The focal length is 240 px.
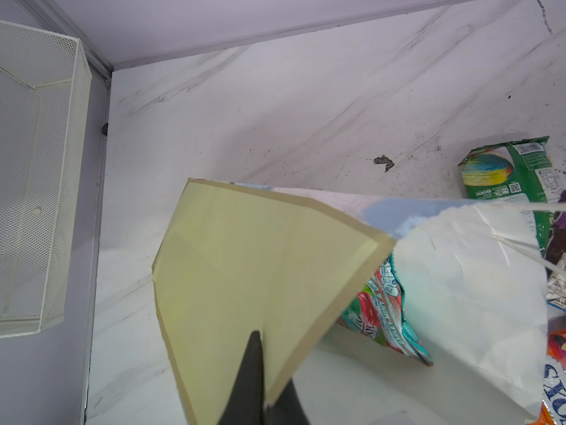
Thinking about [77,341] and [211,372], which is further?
[77,341]

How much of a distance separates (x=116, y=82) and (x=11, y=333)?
0.480 m

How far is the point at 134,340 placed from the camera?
1.267 ft

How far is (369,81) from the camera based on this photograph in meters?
0.447

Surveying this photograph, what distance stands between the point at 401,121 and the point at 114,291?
0.575 meters

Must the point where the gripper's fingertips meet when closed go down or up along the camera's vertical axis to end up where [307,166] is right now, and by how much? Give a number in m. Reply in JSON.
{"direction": "up", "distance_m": 0.125}

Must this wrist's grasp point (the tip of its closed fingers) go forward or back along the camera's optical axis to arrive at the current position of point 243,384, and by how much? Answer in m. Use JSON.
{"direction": "back", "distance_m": 0.027}

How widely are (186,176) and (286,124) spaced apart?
207 millimetres

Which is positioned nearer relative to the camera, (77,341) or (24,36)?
(24,36)

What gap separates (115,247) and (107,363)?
182 mm

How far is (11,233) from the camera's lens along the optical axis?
29.7 cm

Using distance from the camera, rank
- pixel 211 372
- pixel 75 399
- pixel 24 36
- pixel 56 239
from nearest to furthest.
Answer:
pixel 211 372 < pixel 56 239 < pixel 24 36 < pixel 75 399

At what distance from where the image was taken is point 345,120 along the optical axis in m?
0.436

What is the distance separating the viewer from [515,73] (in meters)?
0.432

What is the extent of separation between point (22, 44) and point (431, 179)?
60.0 centimetres

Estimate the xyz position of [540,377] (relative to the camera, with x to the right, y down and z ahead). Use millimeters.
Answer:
(262, 157, 269)

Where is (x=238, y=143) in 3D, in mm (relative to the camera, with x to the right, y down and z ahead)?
(-85, -121, 442)

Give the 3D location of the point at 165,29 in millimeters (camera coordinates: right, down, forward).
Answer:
(-241, -349, 466)

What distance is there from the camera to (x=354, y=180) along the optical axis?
1.357 ft

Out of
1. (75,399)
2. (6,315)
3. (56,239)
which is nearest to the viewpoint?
(56,239)

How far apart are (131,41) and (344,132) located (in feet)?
1.572

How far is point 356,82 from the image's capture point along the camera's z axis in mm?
449

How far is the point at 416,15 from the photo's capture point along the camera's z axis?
46.8cm

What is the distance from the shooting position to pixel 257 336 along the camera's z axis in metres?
0.088

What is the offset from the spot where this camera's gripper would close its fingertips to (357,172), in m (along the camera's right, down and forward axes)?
(0.133, -0.113, 0.322)

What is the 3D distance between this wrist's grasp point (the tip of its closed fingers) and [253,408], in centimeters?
3.4
